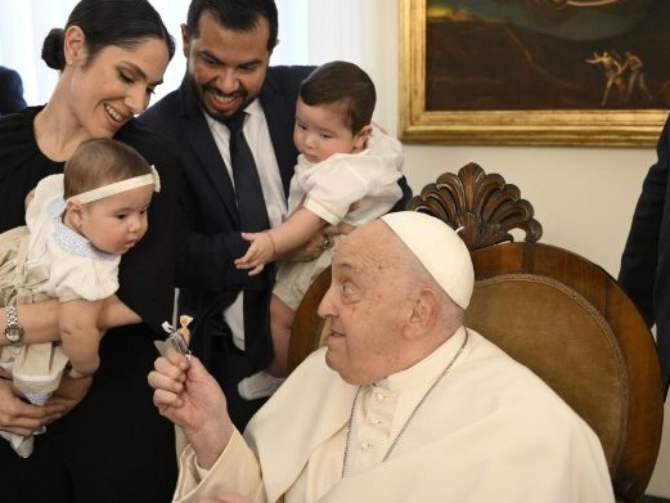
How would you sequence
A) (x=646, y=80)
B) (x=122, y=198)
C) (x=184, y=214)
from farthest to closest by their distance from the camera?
(x=646, y=80) > (x=184, y=214) > (x=122, y=198)

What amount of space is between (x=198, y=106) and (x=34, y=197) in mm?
869

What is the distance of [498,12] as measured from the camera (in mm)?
3829

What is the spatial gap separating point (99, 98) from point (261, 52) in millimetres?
762

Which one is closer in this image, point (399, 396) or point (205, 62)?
point (399, 396)

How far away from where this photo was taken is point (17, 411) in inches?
82.2

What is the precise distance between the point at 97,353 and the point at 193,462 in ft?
1.20

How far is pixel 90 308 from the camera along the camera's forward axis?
2.06 meters

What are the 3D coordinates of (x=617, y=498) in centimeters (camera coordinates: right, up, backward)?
(67, -59, -206)

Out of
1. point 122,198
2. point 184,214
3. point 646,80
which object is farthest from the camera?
point 646,80

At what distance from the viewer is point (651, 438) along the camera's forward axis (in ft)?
6.66

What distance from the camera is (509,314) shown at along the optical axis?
2.22m

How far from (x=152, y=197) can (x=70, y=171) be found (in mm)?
250

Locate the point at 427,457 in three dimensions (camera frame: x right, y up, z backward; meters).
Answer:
(0.21, -0.47, -1.94)

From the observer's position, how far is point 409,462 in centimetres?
194

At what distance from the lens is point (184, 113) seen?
2.88m

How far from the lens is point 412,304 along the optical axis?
202 centimetres

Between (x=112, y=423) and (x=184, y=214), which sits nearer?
(x=112, y=423)

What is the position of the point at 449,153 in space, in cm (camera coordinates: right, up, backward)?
(55, 47, -411)

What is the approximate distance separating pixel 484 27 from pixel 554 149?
2.09 feet

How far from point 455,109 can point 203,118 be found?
5.07 feet

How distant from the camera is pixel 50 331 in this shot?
2109 mm
